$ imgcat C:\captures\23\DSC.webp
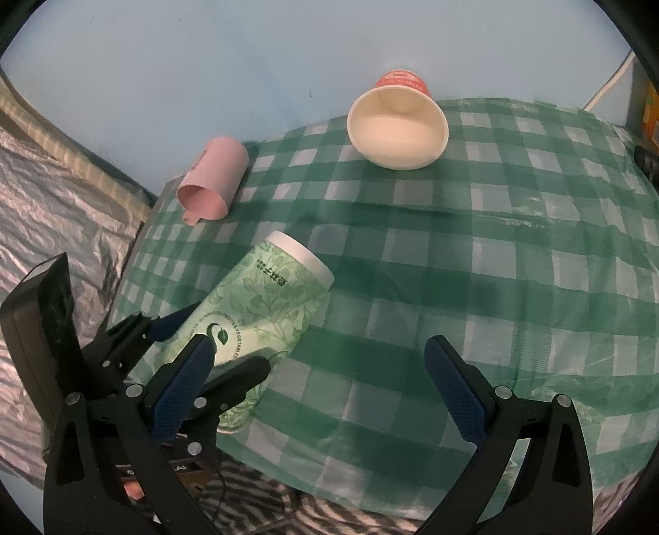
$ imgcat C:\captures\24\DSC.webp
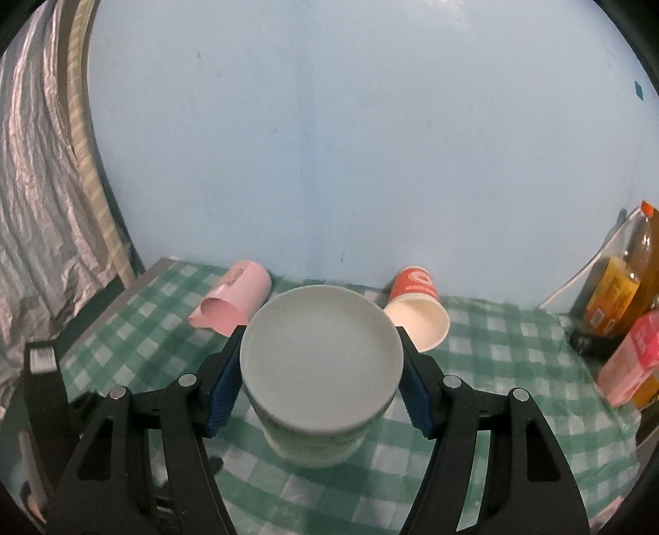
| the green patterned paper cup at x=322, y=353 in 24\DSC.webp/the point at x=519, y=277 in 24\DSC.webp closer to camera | green patterned paper cup at x=322, y=353 in 24\DSC.webp |
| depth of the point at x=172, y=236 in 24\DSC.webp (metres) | 0.479 |
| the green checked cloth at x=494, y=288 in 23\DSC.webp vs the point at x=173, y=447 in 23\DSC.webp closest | point at x=173, y=447 in 23\DSC.webp |
